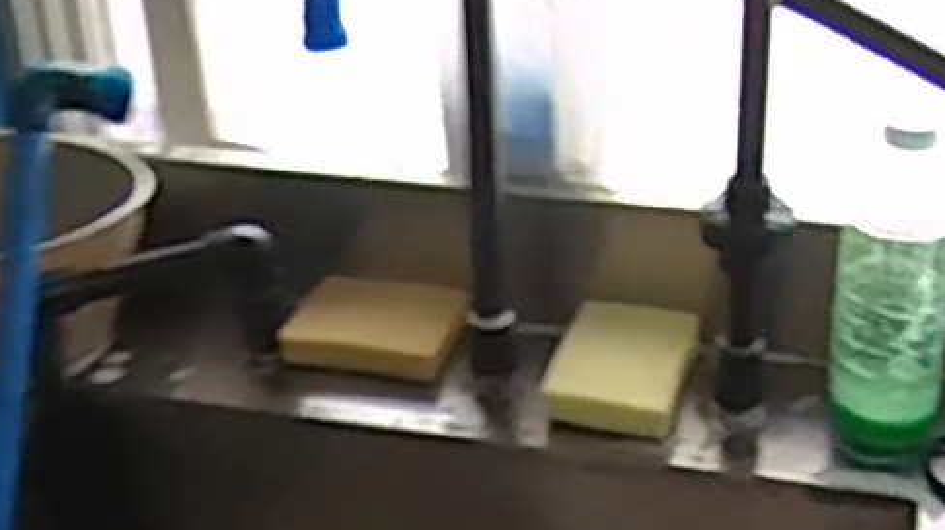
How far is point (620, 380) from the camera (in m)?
0.85
